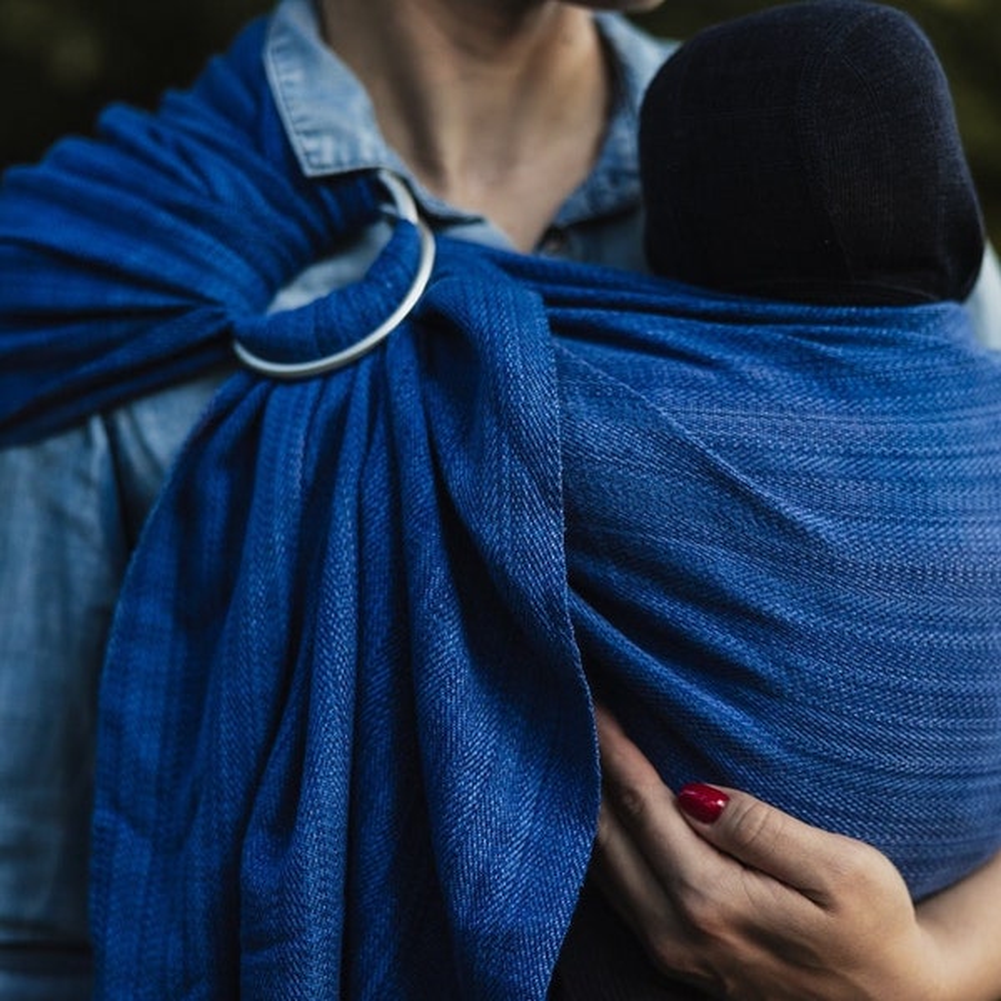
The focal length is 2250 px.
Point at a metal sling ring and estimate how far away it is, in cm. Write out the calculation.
Pixel: (386, 326)
Edges: (297, 377), (426, 224)
Apparent size = √((426 - 297)² + (377 - 224)²) = 200 px
Actual size ≈ 7.2 cm
Distance = focal length · actual size / apparent size = 2250 · 7.2 / 200 = 81.0 cm
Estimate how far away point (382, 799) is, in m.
0.74
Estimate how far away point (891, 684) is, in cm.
72.9
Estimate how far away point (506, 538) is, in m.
0.72
